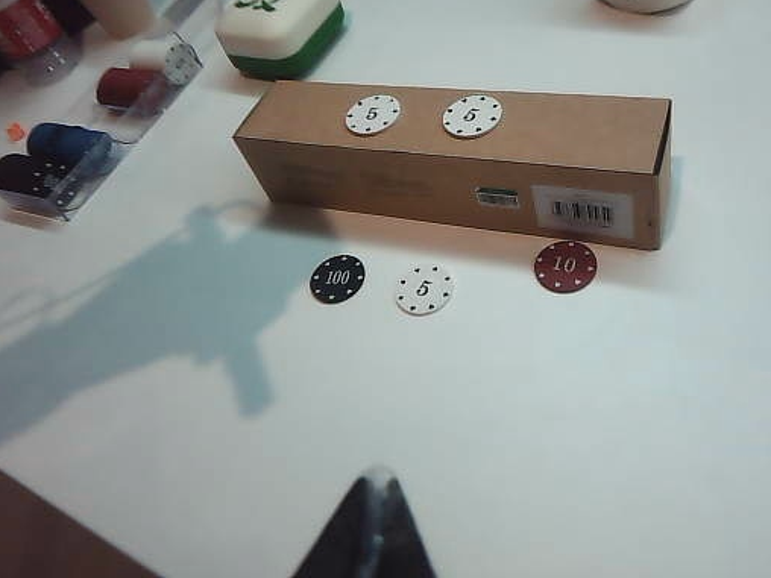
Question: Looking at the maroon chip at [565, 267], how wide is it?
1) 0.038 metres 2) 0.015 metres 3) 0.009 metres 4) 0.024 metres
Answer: 1)

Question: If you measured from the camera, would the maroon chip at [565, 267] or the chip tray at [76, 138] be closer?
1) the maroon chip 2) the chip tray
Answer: 1)

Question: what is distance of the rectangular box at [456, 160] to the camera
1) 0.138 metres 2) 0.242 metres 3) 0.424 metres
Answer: 3)

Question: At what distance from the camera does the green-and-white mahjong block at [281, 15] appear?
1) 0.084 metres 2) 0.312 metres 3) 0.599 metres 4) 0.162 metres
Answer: 3)

